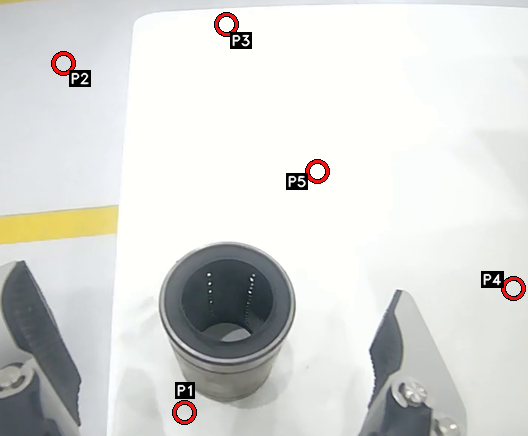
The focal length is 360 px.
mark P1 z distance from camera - 16.3 cm
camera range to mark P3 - 40.7 cm
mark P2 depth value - 143.4 cm
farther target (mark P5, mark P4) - mark P5
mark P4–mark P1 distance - 21.5 cm
